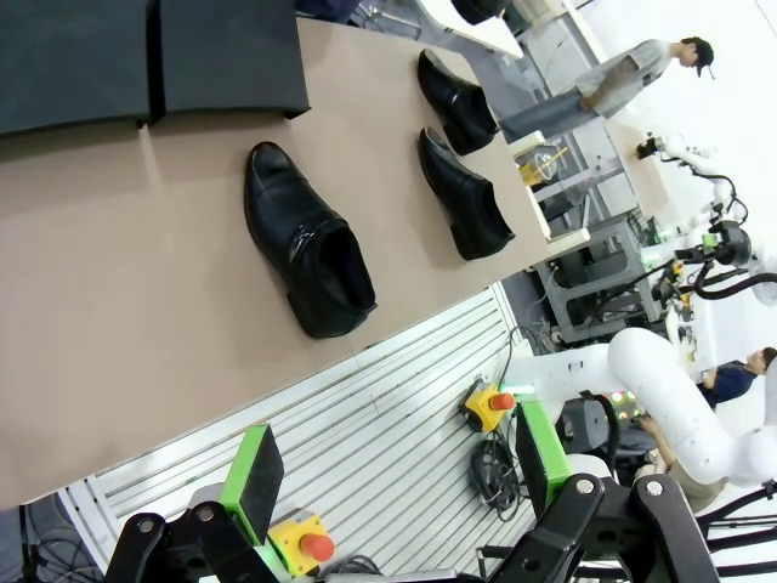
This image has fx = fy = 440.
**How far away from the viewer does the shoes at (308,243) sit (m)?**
0.494

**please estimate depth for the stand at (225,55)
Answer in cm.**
46.8

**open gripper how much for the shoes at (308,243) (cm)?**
10.5

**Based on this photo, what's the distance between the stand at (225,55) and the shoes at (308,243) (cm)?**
27.0

